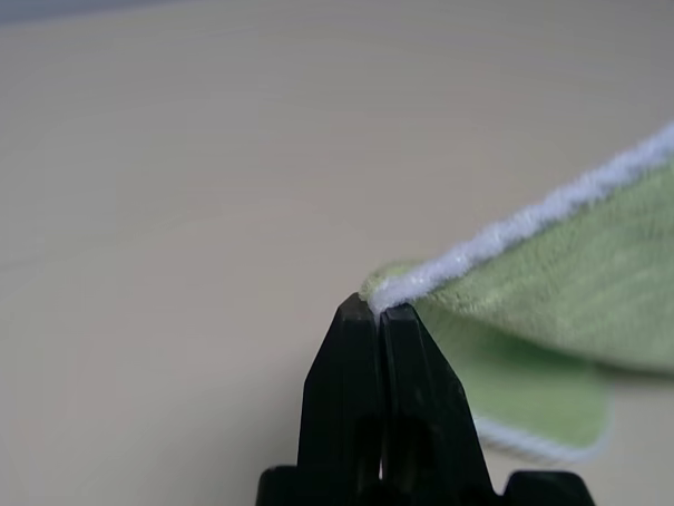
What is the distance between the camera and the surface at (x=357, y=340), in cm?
9.6
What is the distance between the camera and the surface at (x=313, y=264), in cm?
35.1
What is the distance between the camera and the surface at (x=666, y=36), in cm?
66.3
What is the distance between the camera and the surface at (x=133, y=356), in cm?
29.4
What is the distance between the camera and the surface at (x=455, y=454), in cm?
6.8
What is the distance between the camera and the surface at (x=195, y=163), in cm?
44.8
